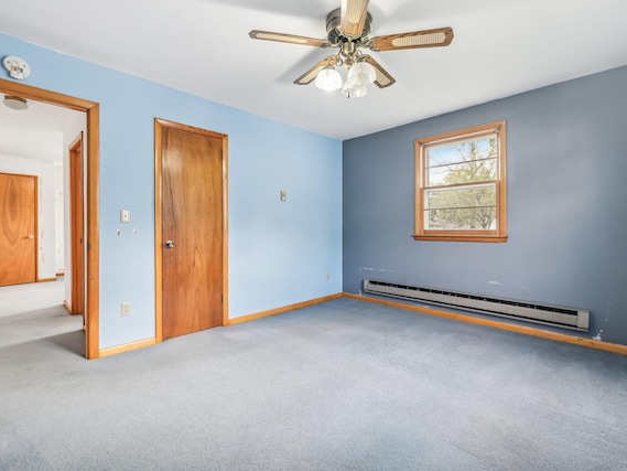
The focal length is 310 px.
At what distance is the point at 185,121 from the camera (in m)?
3.24

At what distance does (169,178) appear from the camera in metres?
3.13

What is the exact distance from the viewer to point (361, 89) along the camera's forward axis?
6.85 feet

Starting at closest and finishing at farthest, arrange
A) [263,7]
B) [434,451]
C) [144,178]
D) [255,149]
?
[434,451], [263,7], [144,178], [255,149]

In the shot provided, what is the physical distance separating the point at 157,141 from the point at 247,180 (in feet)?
3.43

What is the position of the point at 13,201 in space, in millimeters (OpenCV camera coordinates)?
(-5671, -650, 6084)

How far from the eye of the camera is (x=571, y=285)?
2.83 metres

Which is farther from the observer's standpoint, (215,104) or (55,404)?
(215,104)

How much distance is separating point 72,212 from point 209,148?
2.18 meters

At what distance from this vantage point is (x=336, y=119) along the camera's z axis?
3.95 metres

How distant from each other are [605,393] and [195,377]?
2.84m

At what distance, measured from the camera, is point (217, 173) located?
3480 mm

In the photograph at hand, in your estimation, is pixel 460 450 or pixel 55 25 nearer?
pixel 460 450

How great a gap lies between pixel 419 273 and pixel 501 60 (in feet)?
8.23

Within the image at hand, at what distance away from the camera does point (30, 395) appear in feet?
6.92

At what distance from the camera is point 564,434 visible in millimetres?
1581

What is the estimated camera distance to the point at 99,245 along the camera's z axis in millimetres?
2739

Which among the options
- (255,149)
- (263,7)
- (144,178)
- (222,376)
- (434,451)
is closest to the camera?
(434,451)

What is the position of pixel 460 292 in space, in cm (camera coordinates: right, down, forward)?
(178, 69, 362)

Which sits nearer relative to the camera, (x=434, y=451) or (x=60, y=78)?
(x=434, y=451)

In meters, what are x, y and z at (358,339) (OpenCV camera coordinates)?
(0.46, 1.04, 3.06)

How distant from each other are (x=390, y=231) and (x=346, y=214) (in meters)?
0.87

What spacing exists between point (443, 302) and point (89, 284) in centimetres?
370
